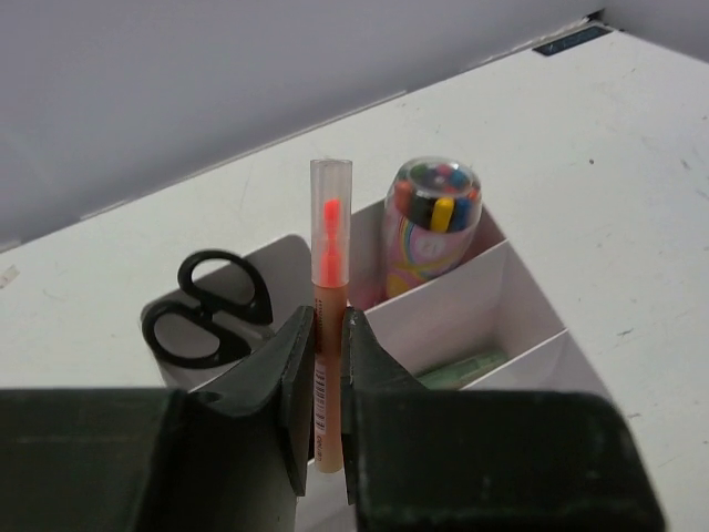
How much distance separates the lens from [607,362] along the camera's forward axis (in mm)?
295

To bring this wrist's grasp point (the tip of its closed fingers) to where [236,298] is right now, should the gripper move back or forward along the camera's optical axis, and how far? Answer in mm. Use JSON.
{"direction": "forward", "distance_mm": 87}

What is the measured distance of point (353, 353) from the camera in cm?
10.0

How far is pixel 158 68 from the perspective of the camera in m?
0.477

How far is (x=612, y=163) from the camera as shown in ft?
1.382

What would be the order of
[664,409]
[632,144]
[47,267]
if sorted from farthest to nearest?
[47,267] → [632,144] → [664,409]

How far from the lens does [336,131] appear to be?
54.5 cm

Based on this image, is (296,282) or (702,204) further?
(702,204)

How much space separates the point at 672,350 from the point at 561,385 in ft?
0.365

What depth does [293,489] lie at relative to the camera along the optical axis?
0.257 ft

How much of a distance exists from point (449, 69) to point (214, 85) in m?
0.329

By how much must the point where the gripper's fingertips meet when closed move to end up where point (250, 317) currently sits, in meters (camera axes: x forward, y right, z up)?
(0.087, -0.046, -0.009)

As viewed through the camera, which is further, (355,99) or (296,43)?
(355,99)

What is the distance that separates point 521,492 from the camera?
29mm

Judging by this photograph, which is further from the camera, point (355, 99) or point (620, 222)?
point (355, 99)

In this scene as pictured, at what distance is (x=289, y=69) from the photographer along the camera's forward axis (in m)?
0.533

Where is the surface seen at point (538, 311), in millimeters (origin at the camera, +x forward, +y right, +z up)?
(236, 105, -23)

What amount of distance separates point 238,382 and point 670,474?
0.923ft

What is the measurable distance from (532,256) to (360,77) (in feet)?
1.152

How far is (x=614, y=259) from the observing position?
348 mm

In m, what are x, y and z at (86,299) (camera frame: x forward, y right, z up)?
(0.429, -0.258, -0.029)

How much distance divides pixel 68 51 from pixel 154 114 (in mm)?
99

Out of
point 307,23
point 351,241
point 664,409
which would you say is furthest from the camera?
point 307,23

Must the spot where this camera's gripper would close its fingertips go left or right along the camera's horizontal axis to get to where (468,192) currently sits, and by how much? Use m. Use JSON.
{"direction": "right", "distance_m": 0.063}

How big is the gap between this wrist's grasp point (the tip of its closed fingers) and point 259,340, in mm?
110

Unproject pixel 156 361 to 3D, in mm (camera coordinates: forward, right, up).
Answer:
(214, -94, -45)

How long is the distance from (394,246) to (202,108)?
401 mm
